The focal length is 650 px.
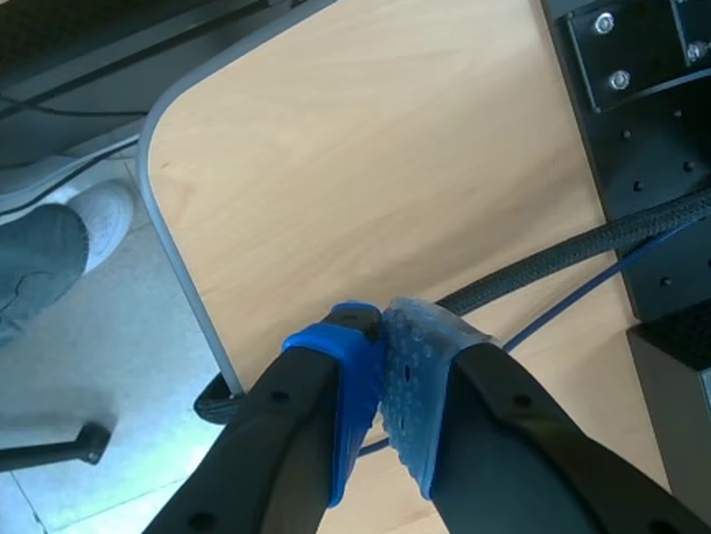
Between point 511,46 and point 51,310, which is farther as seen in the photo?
point 51,310

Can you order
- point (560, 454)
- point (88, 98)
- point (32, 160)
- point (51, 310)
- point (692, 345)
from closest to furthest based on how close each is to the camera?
point (560, 454)
point (692, 345)
point (88, 98)
point (32, 160)
point (51, 310)

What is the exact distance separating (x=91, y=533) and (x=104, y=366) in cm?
34.5

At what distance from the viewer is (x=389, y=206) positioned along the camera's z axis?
0.38m

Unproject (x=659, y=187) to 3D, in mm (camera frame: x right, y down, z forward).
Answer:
(174, -46, 383)

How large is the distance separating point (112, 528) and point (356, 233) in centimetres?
107.3

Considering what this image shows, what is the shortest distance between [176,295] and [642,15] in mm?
913

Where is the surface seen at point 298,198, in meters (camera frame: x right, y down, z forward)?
(-0.033, -0.039, 0.372)

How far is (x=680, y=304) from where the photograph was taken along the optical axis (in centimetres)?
39.5

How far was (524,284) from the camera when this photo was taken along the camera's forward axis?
360 mm

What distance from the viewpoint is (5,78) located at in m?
0.51

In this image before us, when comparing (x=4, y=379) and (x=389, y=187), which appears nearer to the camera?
(x=389, y=187)

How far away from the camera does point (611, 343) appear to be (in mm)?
403

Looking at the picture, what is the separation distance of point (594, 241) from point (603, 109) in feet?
0.24

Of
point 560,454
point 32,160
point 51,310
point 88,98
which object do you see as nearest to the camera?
point 560,454

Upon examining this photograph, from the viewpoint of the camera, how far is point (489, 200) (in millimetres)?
382

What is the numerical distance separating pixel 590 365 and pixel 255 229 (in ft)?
0.72

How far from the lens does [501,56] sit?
368 mm

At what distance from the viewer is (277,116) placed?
0.36m

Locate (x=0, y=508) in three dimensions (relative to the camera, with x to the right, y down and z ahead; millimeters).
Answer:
(-673, 457, 1163)

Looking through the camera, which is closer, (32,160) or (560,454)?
(560,454)

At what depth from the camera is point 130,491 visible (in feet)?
3.87

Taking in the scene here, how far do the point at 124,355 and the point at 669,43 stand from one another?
100.6 centimetres
